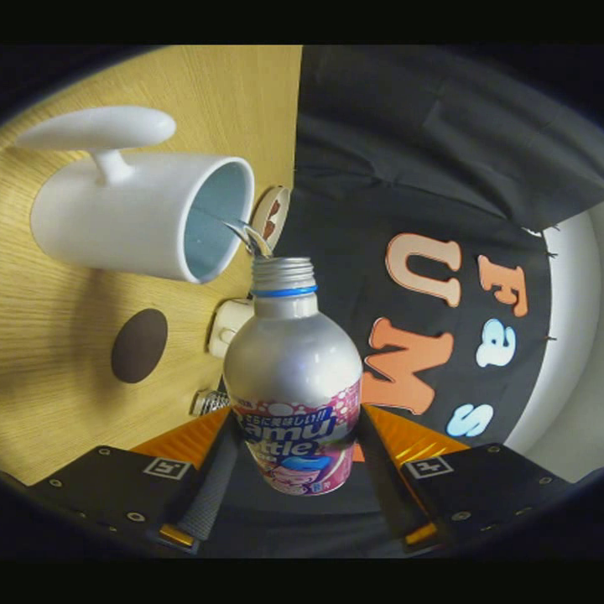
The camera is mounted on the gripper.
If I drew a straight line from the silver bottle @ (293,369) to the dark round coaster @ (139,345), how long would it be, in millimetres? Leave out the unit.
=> 227
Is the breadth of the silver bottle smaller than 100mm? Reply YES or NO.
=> YES
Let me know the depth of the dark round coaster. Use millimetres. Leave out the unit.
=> 260
